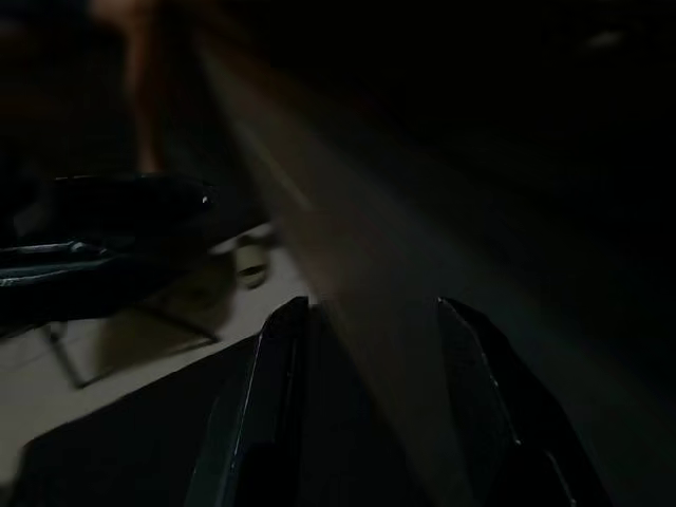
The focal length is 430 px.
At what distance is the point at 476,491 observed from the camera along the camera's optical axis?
0.073m

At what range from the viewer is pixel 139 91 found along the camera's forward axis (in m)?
0.970

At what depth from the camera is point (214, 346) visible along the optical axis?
107.2cm

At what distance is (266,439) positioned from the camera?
0.217ft

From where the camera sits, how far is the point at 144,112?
3.291ft

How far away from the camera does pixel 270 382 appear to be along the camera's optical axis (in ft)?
0.244

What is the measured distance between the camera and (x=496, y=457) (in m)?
0.068

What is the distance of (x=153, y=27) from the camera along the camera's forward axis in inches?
36.18

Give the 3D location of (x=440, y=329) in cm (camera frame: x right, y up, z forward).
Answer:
(2.4, -2.0, 10.3)

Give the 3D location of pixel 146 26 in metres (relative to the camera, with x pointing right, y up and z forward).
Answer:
(-0.411, 0.457, 0.912)

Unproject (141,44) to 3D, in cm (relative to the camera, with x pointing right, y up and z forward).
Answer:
(-42.9, 42.5, 92.6)

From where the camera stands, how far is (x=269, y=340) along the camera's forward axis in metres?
0.085
